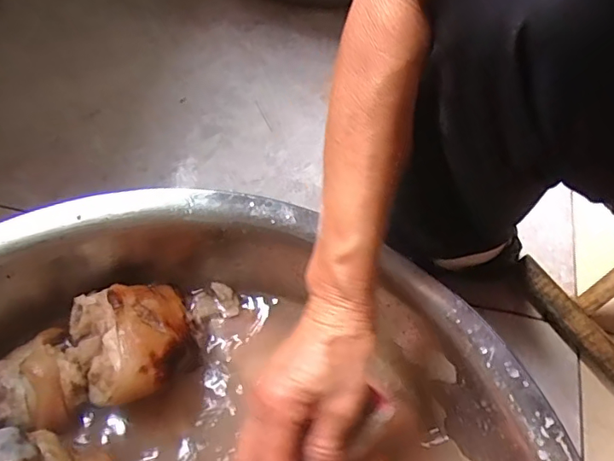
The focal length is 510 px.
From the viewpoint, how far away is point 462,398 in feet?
1.18

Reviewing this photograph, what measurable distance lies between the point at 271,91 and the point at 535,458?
0.51 metres

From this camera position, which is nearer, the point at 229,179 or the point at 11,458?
the point at 11,458

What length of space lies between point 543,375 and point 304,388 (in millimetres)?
331

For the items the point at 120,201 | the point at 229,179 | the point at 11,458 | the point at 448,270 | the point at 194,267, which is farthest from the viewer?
the point at 229,179

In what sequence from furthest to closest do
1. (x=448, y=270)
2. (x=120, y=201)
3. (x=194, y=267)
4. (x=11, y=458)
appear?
(x=448, y=270)
(x=194, y=267)
(x=120, y=201)
(x=11, y=458)

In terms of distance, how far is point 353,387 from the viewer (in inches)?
11.07

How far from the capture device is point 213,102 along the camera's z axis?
25.40 inches

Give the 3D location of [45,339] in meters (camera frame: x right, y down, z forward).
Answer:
(-0.200, 0.083, 0.400)

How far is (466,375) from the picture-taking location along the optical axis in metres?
0.35

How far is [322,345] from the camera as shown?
0.28 m

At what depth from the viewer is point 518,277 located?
1.680 feet

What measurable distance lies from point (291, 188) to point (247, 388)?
0.26 metres

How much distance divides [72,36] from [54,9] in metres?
0.07

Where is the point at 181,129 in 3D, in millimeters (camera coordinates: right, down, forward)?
(-151, -122, 621)

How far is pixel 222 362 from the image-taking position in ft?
1.35

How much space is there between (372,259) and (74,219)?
0.23 meters

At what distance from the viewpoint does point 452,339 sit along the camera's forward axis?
0.35 m

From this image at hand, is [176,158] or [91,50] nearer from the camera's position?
[176,158]

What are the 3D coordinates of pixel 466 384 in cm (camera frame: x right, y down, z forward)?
(11.1, 10.7, 35.0)

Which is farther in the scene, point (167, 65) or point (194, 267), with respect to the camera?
point (167, 65)

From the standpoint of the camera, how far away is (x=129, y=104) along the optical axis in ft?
2.08

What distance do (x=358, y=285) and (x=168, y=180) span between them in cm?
37.1
